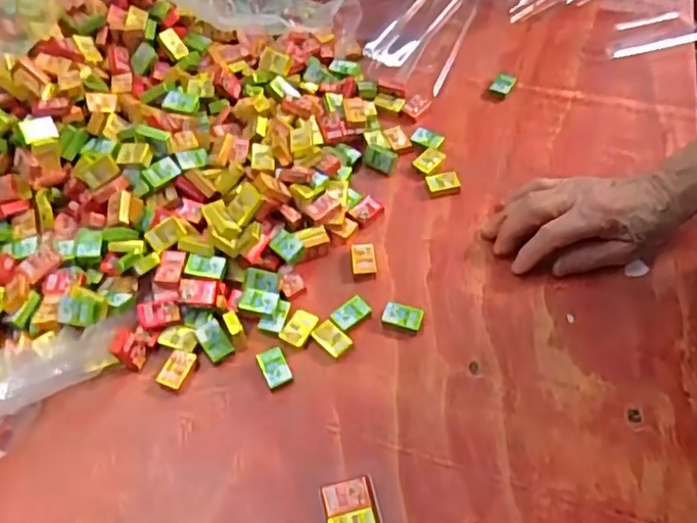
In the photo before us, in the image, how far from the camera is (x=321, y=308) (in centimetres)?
42.8

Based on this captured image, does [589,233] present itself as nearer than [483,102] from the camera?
Yes

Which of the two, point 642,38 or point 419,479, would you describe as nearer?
point 419,479

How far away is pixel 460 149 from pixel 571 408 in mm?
231

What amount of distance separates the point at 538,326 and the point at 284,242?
185mm

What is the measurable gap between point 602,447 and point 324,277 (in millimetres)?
212

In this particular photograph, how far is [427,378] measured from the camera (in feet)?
1.303

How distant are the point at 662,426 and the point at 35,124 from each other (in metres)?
0.478

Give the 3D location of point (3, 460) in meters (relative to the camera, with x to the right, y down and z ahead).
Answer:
(-0.203, 0.117, 0.364)

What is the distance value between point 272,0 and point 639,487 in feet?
1.730

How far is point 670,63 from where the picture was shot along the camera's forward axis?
1.927 feet

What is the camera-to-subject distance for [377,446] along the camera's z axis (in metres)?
0.375

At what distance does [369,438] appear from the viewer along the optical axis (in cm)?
37.8

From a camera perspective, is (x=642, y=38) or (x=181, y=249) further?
(x=642, y=38)

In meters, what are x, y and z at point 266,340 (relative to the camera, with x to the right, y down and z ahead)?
(-0.055, 0.053, 0.413)

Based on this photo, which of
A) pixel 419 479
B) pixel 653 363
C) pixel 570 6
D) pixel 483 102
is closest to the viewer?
pixel 419 479

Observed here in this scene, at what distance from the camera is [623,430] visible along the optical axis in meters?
0.380

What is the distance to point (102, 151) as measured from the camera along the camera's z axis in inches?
18.66

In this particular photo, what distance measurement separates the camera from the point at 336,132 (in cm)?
50.5

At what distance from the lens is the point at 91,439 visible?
0.378 m

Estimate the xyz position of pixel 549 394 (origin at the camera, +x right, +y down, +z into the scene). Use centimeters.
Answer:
(12.9, 8.5, 39.5)

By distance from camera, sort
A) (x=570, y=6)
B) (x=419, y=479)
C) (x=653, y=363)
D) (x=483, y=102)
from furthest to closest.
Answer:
(x=570, y=6) → (x=483, y=102) → (x=653, y=363) → (x=419, y=479)

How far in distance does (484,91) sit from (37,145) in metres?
0.374
